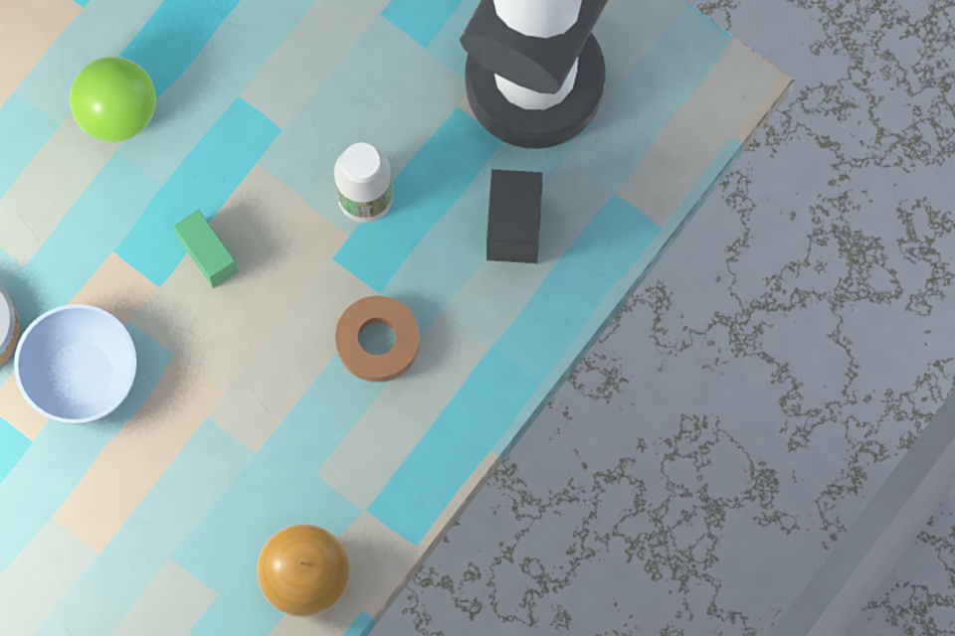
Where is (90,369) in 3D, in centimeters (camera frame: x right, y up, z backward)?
(-31.8, -4.2, -295.3)

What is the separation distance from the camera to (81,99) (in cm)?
294.8

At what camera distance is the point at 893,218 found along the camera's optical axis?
396.7cm

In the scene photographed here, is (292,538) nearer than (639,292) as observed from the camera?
Yes

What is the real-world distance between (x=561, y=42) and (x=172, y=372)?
439mm

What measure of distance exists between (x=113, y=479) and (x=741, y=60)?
2.068 feet

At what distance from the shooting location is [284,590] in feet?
9.354

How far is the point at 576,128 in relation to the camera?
9.769 ft

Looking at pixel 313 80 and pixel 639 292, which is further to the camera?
pixel 639 292

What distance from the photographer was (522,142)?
298.2 cm

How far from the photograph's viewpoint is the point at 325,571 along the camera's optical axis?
2.851 m

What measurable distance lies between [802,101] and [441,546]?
2.105 ft

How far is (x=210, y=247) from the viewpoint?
294.4 cm

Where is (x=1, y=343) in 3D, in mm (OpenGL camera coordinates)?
(-387, -21, -2926)

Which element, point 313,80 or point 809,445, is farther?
point 809,445

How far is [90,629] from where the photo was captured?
2.906 meters

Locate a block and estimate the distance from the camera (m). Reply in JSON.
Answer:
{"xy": [514, 216], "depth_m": 2.918}

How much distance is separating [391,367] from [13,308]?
0.313m
